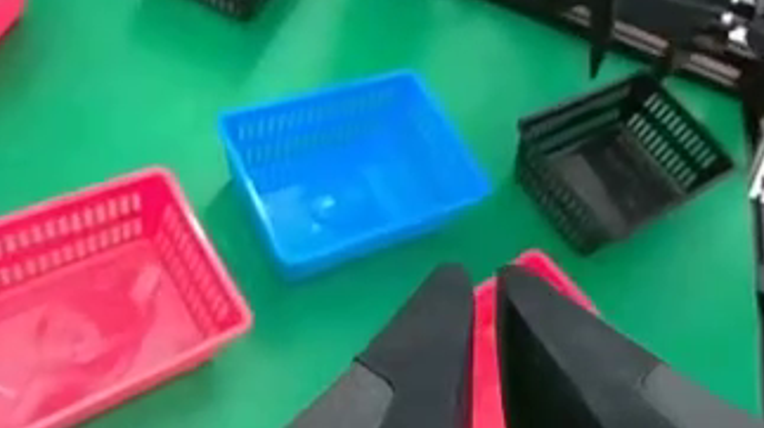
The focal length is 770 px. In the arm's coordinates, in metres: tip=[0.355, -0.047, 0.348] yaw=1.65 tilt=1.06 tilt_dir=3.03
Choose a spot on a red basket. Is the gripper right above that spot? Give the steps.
Red basket: pixel (67, 303)
Spot straight below the gripper: below the image
Offset right in the image ≈ -0.105 m
Offset up in the image ≈ 0.156 m
Image right, in the arm's axes = (cos(yaw), sin(yaw)) = (cos(1.65), sin(1.65)) = (-0.079, 0.997)
Image up, in the arm's axes = (-sin(yaw), cos(yaw)) = (-0.997, -0.079)
Move = offset right · image right + offset up · image up = -0.105 · (-0.079, 0.997) + 0.156 · (-0.997, -0.079) = (-0.147, -0.117) m
Target = tip + move = (0.355, -0.047) + (-0.147, -0.117) = (0.208, -0.164) m
Length of the move = √((-0.147)² + (-0.117)²) = 0.188 m
Lined up (within 0.02 m)? 0.188 ≥ 0.02, so no
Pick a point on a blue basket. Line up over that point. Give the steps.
Blue basket: pixel (355, 173)
Spot straight below the gripper: below the image
Offset right in the image ≈ 0.058 m
Offset up in the image ≈ 0.283 m
Image right, in the arm's axes = (cos(yaw), sin(yaw)) = (cos(1.65), sin(1.65)) = (-0.079, 0.997)
Image up, in the arm's axes = (-sin(yaw), cos(yaw)) = (-0.997, -0.079)
Move = offset right · image right + offset up · image up = 0.058 · (-0.079, 0.997) + 0.283 · (-0.997, -0.079) = (-0.287, 0.035) m
Target = tip + move = (0.355, -0.047) + (-0.287, 0.035) = (0.068, -0.012) m
Length of the move = √((-0.287)² + 0.035²) = 0.289 m
Lined up to begin with (within 0.02 m)? 0.289 ≥ 0.02, so no
